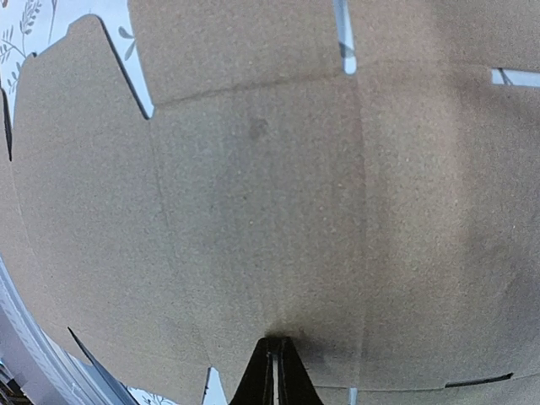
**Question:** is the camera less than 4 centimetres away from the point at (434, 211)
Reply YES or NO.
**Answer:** NO

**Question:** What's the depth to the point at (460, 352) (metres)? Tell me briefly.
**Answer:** Relative to the camera, the point at (460, 352) sits at a depth of 0.079 metres.

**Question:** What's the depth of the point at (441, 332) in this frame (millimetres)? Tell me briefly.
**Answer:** The distance between the lens and the point at (441, 332) is 78 millimetres.

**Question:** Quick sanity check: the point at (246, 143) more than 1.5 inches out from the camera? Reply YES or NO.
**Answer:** YES

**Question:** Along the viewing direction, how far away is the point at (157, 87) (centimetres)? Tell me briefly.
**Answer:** Along the camera's viewing axis, the point at (157, 87) is 7.7 centimetres out.

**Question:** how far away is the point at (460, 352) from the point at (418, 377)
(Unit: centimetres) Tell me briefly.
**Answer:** The real-world distance between the point at (418, 377) and the point at (460, 352) is approximately 1.9 centimetres.

